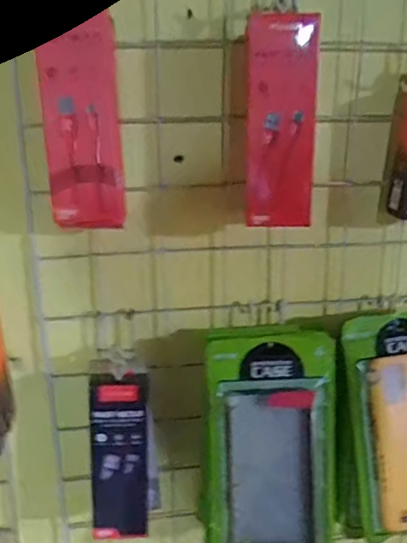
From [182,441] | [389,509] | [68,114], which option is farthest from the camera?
[182,441]

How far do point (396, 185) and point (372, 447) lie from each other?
24.0cm

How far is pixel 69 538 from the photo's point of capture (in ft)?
1.890

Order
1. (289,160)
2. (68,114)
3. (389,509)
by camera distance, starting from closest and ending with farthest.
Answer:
(68,114)
(289,160)
(389,509)

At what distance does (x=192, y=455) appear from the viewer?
557 millimetres

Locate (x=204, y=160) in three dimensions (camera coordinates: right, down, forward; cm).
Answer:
(0.1, -9.8, 49.5)

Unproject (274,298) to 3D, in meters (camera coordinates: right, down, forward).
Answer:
(0.069, 0.026, 0.545)

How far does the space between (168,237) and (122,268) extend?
0.051 metres

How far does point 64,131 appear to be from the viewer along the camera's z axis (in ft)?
1.302

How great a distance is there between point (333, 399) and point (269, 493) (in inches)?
4.00

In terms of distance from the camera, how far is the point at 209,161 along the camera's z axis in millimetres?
495

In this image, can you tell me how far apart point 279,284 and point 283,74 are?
0.665 ft

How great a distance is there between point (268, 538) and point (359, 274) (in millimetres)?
263

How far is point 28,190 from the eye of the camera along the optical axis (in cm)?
47.3

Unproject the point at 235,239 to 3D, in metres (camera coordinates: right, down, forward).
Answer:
(0.030, -0.030, 0.513)

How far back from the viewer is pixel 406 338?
20.21 inches

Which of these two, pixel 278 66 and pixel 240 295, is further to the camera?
pixel 240 295

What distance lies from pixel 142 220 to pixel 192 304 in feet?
0.309

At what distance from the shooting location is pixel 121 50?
45.3 cm

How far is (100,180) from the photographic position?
404 mm

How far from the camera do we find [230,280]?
1.731 feet

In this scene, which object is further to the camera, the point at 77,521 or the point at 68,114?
the point at 77,521

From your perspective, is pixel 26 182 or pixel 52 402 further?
pixel 52 402
